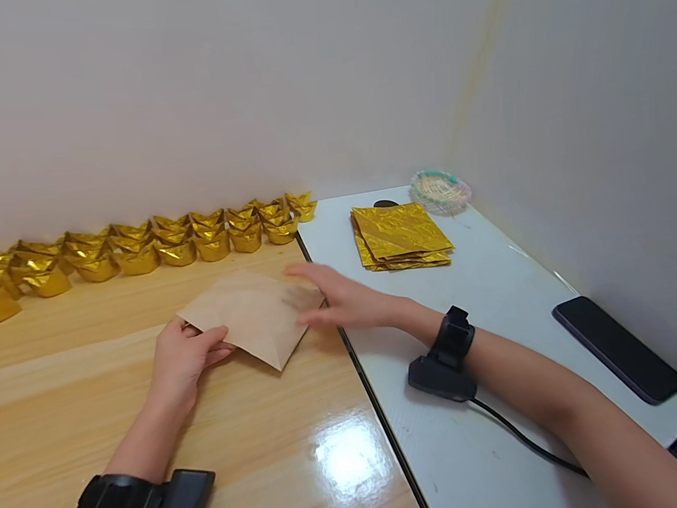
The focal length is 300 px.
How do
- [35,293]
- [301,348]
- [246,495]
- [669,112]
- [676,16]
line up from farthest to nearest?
[35,293] > [301,348] > [246,495] > [676,16] > [669,112]

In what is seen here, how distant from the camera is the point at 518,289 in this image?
525mm

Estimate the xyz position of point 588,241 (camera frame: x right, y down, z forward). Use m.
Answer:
(0.320, -0.016, 0.383)

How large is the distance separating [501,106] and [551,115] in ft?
0.464

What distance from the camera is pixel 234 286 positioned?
1.427 feet

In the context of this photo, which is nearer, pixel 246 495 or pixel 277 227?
pixel 246 495

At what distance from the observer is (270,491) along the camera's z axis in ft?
0.962

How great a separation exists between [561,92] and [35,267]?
0.749 metres

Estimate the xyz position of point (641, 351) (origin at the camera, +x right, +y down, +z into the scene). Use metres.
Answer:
(0.410, 0.131, 0.406)

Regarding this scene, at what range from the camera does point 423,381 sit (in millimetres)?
346

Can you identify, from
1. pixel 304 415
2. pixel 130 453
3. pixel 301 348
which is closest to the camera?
pixel 130 453

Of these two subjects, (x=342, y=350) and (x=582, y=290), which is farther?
(x=582, y=290)

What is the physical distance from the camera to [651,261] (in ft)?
1.057

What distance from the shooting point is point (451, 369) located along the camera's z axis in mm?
334

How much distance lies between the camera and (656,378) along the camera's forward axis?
39.6 centimetres

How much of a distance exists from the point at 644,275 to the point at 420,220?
0.322 metres

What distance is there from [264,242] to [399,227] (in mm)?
251

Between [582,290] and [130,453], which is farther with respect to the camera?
[582,290]

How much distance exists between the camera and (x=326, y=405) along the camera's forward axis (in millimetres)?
355

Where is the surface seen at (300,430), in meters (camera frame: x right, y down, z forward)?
(-0.042, 0.195, 0.334)

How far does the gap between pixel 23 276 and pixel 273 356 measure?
382mm

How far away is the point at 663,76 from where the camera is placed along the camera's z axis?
18.6 centimetres

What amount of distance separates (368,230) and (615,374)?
39.4cm
